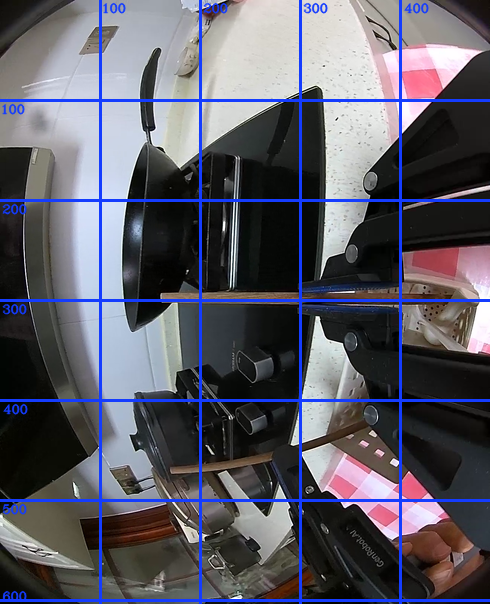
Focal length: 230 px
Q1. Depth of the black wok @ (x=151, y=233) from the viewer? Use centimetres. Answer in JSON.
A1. {"value_cm": 22.4}

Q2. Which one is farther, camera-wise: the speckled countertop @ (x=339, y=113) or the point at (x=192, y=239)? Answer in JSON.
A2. {"value": "point at (x=192, y=239)"}

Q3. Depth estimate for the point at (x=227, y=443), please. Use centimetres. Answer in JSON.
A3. {"value_cm": 45.3}

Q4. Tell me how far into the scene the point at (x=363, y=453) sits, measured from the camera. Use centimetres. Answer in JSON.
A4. {"value_cm": 14.8}

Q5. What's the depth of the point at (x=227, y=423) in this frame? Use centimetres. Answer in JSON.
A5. {"value_cm": 43.1}

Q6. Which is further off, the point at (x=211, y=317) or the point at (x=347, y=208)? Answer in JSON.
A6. {"value": "point at (x=211, y=317)"}

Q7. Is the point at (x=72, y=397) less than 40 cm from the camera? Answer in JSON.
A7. {"value": false}

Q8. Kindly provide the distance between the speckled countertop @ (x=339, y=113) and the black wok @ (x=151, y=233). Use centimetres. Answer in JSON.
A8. {"value_cm": 23.6}

